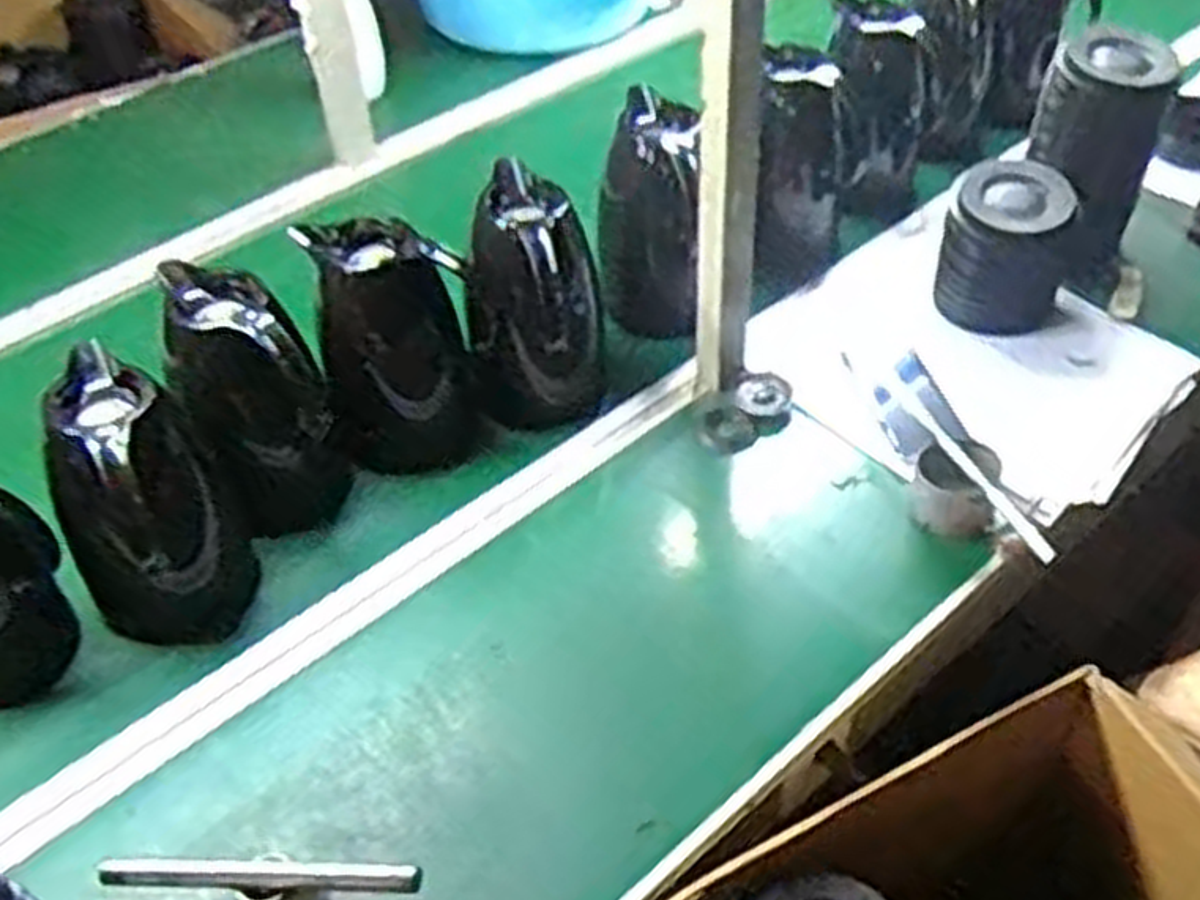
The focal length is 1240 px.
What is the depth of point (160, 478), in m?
0.911
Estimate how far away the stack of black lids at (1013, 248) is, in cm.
123.9
